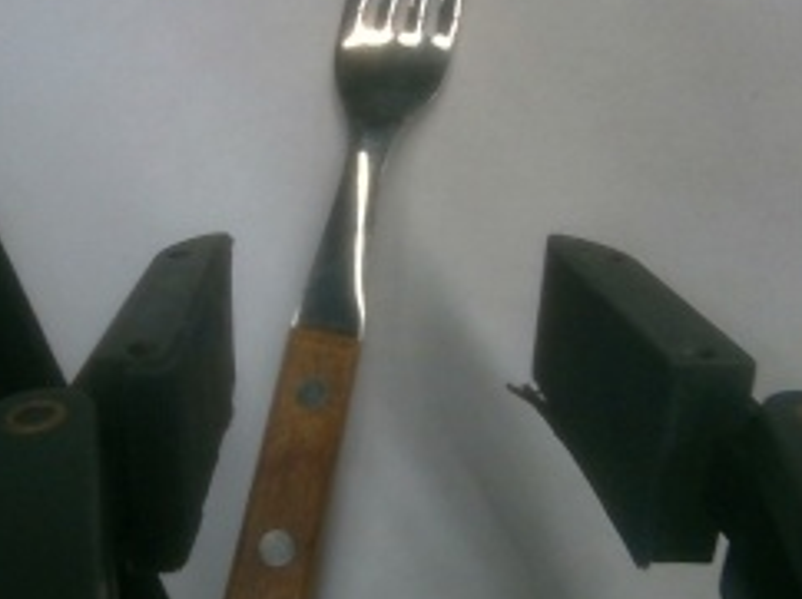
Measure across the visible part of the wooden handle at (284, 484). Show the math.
True size ≈ 1.3 cm
Edges: (256, 478), (327, 495)
Size in the image = √((327 − 256)² + (495 − 478)²) = 73 px
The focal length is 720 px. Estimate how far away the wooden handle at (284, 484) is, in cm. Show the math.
Depth = focal length × true size / size in the image = 720 × 1.3 / 73 = 12.8 cm
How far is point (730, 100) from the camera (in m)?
0.14
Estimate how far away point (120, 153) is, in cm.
15.3
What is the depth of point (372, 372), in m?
0.14
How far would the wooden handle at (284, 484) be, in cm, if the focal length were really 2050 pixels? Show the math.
Depth = focal length × true size / size in the image = 2050 × 1.3 / 73 = 36.5 cm
